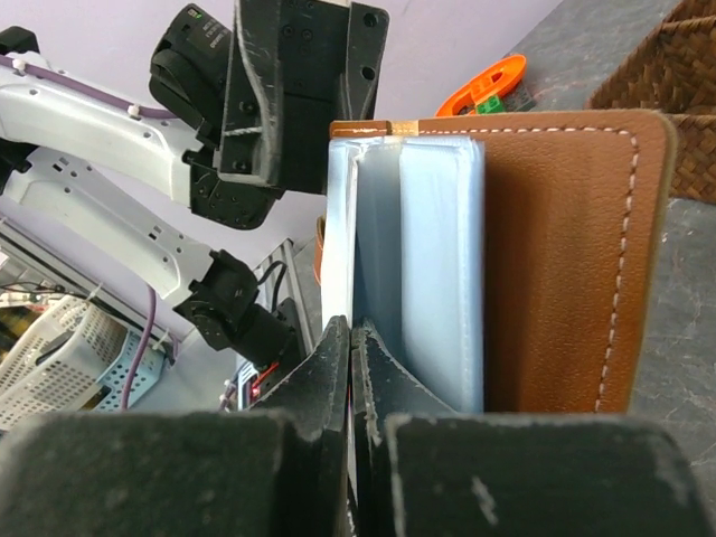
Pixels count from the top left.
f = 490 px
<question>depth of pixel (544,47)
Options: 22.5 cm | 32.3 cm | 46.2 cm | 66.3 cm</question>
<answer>66.3 cm</answer>
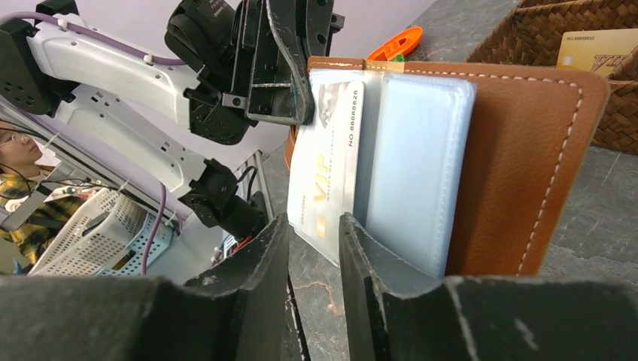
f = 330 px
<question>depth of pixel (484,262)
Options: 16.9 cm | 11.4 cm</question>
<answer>11.4 cm</answer>
